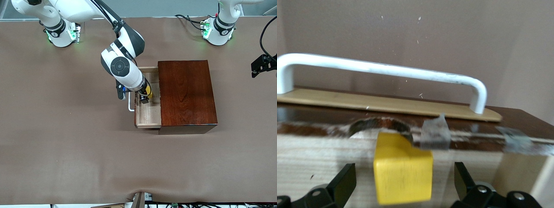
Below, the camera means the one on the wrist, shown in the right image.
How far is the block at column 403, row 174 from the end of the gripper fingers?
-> 3.0 cm
